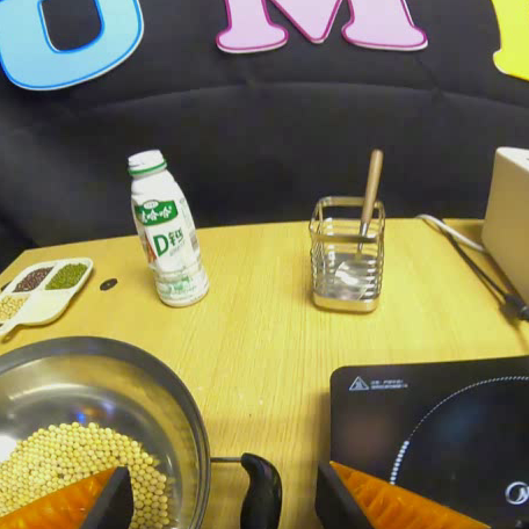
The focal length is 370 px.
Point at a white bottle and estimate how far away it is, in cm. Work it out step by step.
Pixel: (168, 229)
Edges: (139, 237), (193, 219)
Span in pixels = sqrt((193 - 139)^2 + (237 - 219)^2) = 57 px
Physical span: about 6.6 cm
Distance from the camera = focal length * physical span / span in pixels = 370 * 6.6 / 57 = 42.8 cm
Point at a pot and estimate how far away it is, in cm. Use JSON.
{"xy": [34, 395], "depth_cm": 33.5}
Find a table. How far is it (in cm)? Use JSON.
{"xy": [265, 350], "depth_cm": 39.6}
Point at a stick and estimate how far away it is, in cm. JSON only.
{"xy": [371, 186], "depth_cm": 39.2}
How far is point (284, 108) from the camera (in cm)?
58.2
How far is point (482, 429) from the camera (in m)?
0.215
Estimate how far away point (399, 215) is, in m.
0.701
